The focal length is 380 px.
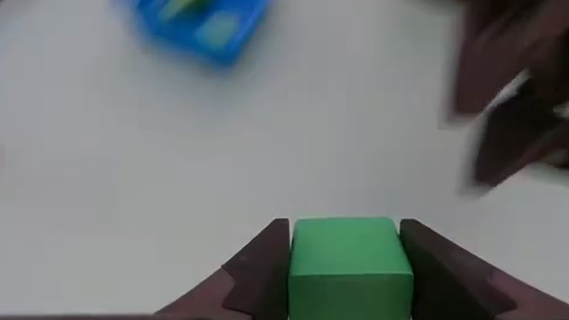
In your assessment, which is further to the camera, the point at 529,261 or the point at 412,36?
the point at 412,36

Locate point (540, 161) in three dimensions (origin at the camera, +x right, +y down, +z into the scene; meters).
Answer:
(0.155, 0.001, 0.220)

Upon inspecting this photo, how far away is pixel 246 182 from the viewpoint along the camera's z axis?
1.067ft

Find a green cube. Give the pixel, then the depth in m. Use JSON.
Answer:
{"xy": [350, 285], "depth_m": 0.085}

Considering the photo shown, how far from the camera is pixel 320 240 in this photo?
9.9cm

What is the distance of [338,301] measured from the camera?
3.38 inches

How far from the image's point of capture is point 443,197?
1.139 feet

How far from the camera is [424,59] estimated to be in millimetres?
415

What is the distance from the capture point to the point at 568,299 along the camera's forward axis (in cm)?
32.2

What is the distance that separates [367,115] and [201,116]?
15.7 centimetres

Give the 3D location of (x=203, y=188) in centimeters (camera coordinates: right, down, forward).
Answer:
(-6.5, 2.3, 31.8)

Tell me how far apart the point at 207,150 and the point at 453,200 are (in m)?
0.230

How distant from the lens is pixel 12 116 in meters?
0.319

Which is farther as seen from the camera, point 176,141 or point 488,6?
point 176,141

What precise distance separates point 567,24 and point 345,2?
0.967 ft

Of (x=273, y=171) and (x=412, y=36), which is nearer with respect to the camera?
(x=273, y=171)

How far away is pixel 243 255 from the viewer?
8.4cm

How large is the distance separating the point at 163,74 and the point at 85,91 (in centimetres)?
6.5
